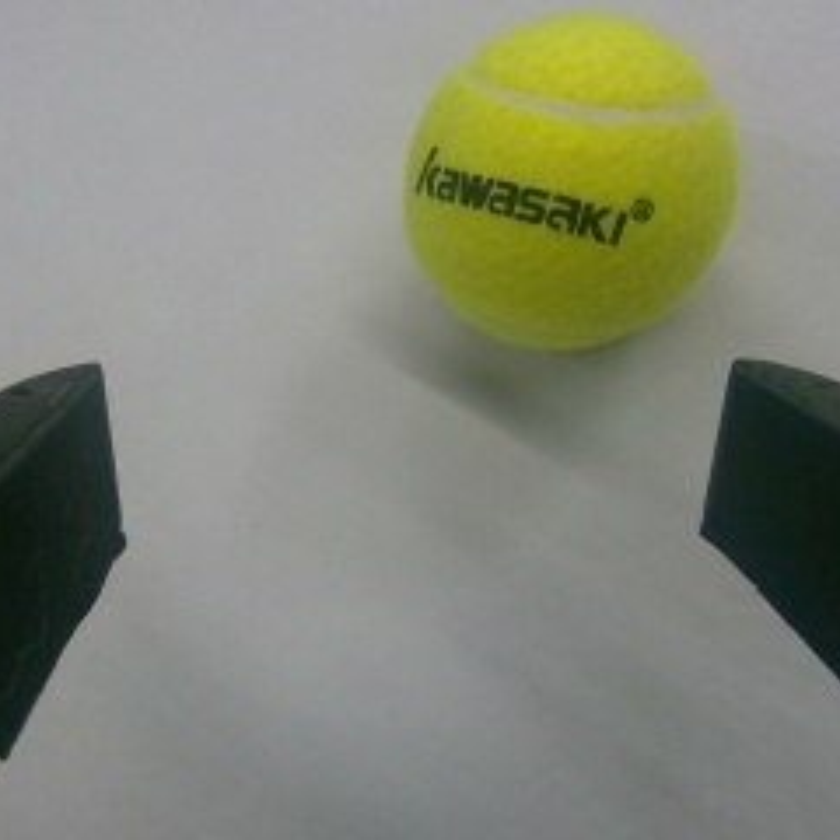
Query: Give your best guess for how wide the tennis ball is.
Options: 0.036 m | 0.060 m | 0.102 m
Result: 0.060 m
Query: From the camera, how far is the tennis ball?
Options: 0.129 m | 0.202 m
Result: 0.129 m
